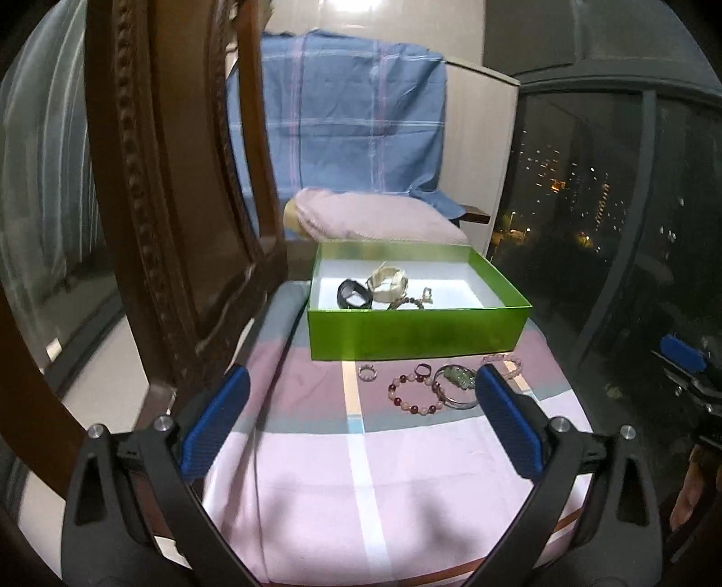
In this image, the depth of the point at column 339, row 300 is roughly 39.8 centimeters.
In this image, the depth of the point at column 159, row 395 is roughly 13.2 centimeters.
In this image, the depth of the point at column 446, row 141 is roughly 102.9 centimeters.
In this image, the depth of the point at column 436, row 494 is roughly 17.5 centimeters.
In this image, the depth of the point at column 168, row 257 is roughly 14.7 centimeters.
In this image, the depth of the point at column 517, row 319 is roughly 30.6 centimeters.
